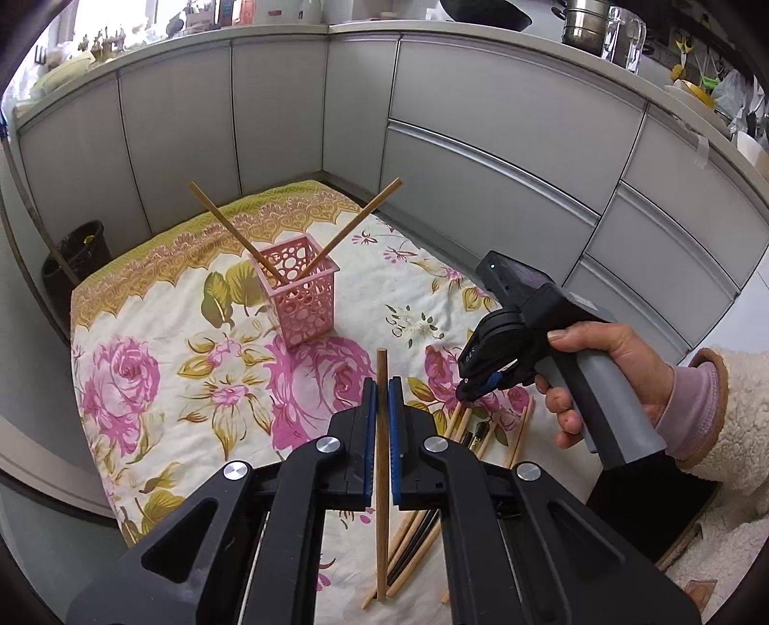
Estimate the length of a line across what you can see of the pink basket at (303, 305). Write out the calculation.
Actual span ≈ 12.0 cm
Opposite edges: (286, 240), (322, 333)
Span in the image = √((322 − 286)² + (333 − 240)²) = 100 px
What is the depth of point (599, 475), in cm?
25.6
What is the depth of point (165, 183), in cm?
76.3
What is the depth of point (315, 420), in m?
0.290
